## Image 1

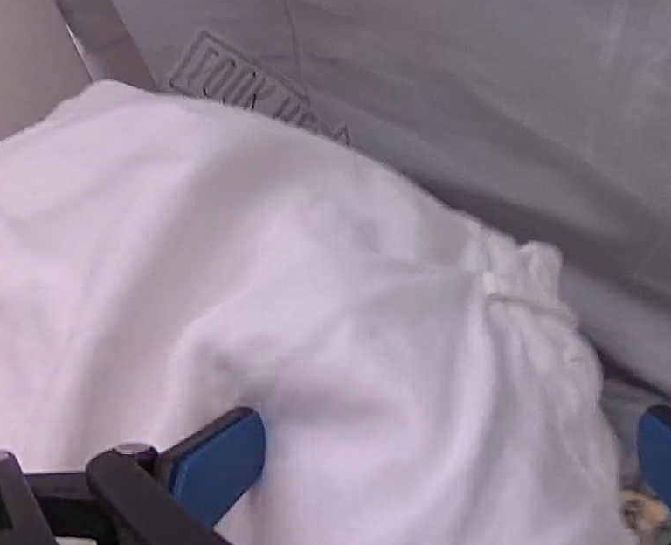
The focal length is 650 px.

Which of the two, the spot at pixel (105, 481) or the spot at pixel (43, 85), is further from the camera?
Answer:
The spot at pixel (43, 85) is the farther one.
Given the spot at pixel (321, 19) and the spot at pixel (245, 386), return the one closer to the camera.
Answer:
The nearer one is the spot at pixel (245, 386).
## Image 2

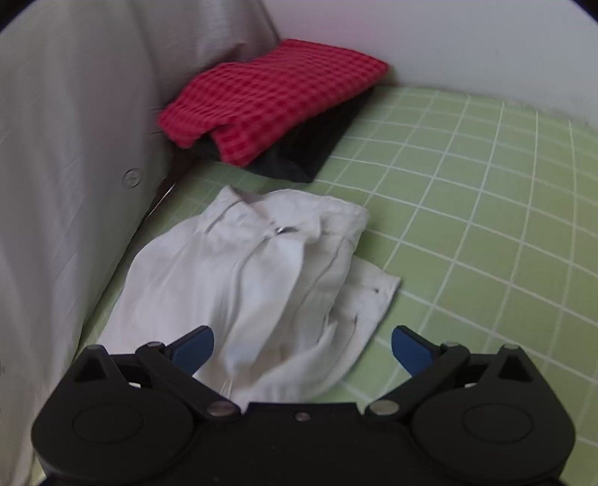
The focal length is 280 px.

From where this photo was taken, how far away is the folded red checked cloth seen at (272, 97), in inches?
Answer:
Estimated at 9.8 inches.
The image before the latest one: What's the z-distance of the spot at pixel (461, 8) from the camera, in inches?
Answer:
Approximately 8.4 inches.
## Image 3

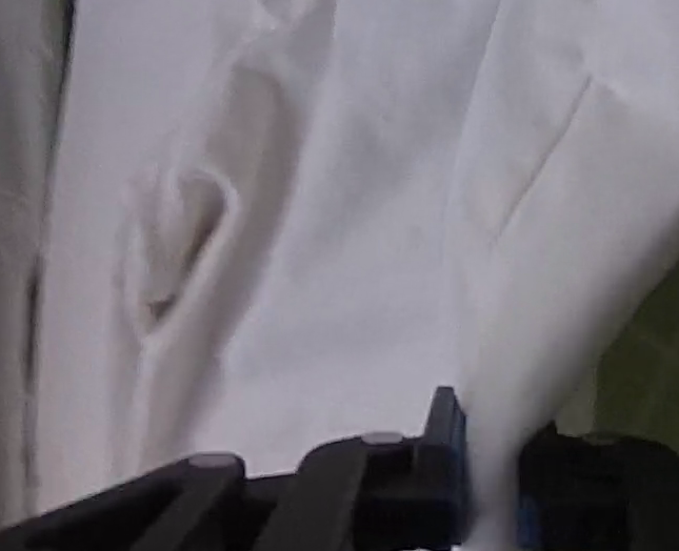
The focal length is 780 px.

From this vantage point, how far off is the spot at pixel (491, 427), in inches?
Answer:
Looks like 4.3 inches.
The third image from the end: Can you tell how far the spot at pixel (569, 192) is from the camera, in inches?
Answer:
Around 9.4 inches.
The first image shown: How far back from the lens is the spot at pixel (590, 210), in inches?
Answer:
Roughly 9.3 inches.
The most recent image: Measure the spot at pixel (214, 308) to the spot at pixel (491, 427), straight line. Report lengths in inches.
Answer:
Just about 8.7 inches.
